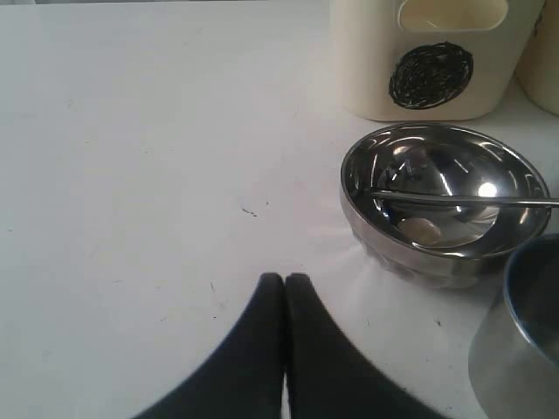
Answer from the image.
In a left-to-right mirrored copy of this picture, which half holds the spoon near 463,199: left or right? left
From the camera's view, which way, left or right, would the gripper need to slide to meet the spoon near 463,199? right
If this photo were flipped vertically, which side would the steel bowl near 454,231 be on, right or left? right
